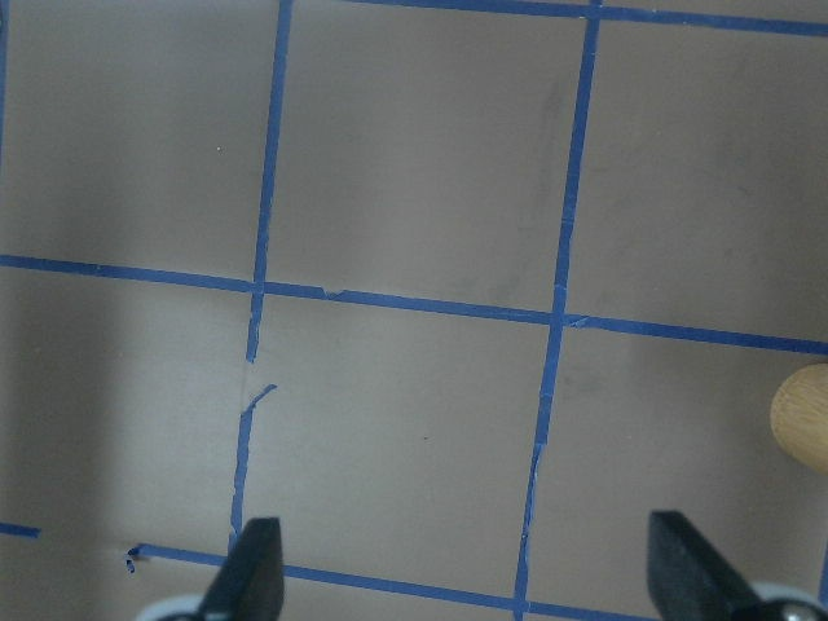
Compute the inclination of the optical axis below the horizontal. About 84 deg.
